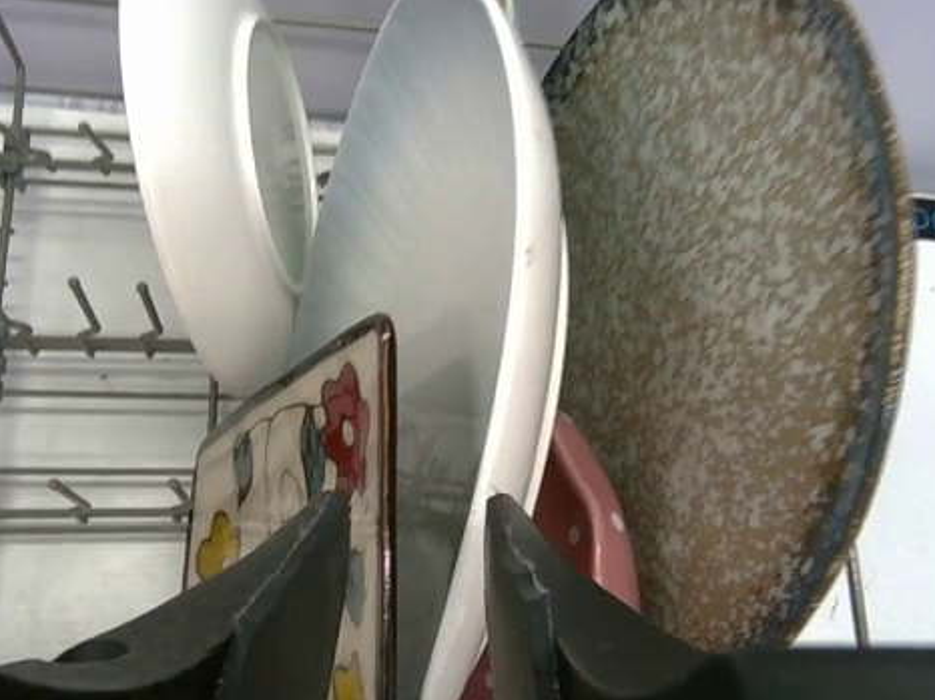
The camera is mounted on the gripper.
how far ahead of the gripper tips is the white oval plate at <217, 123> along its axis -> 16.4 cm
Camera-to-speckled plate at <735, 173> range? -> 23.8 cm
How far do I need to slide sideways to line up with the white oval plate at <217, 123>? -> 7.3 cm left
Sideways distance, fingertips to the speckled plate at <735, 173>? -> 9.3 cm right
